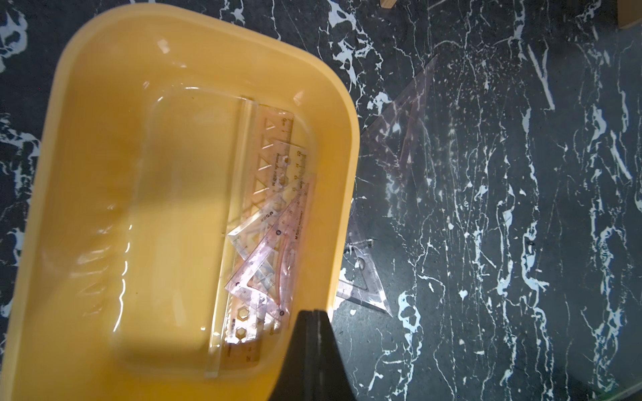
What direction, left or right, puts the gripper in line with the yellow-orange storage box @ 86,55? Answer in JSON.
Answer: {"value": "left"}
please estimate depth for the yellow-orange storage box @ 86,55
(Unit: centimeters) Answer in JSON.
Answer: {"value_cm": 11}
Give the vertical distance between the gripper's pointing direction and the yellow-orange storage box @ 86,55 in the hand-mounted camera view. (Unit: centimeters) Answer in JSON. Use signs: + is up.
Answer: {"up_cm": 10}
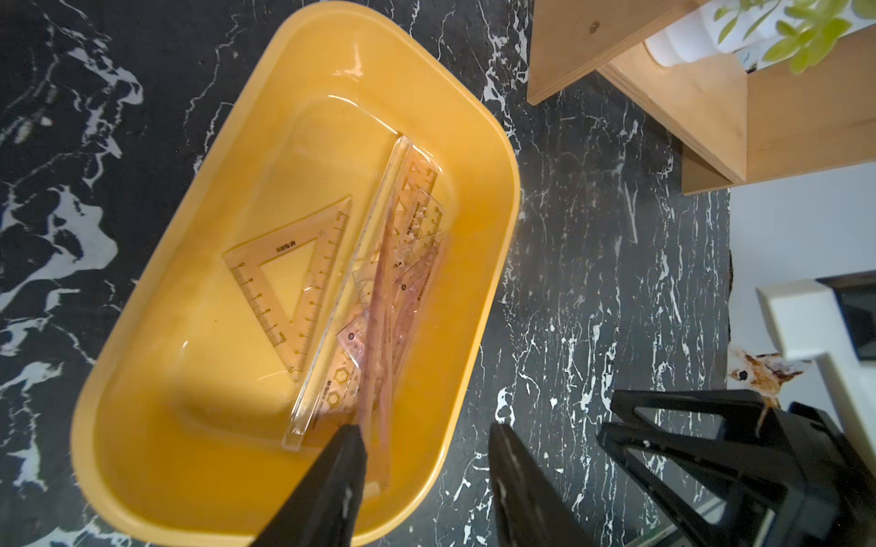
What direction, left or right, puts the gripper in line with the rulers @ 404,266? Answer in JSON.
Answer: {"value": "left"}
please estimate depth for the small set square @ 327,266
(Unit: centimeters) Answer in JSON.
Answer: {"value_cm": 20}
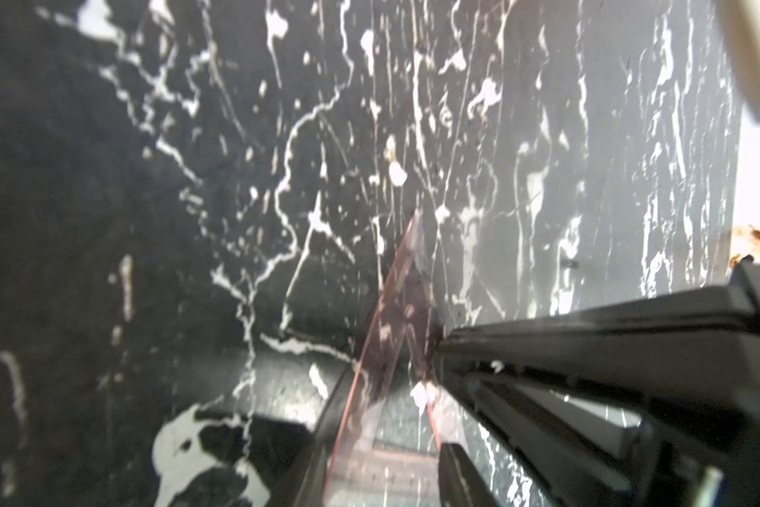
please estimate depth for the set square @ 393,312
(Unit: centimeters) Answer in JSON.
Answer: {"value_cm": 11}
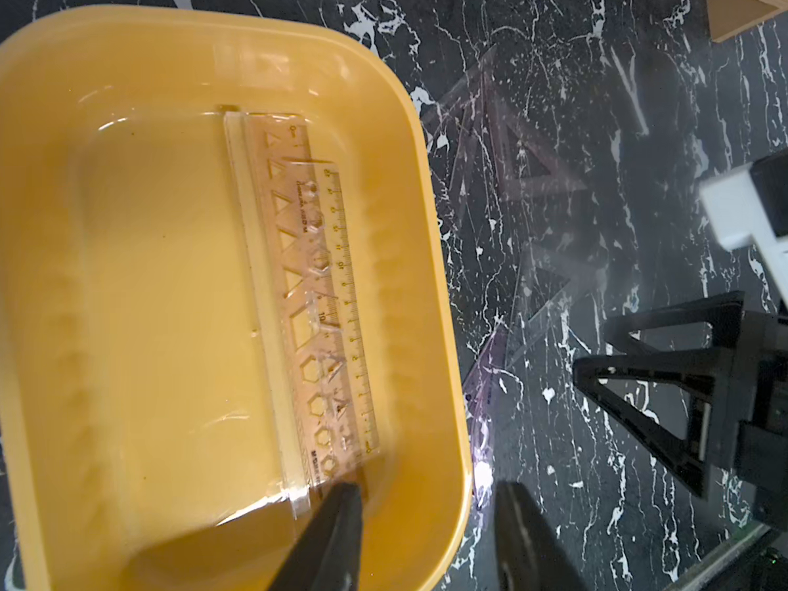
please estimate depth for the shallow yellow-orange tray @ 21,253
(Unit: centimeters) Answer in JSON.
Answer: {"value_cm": 16}
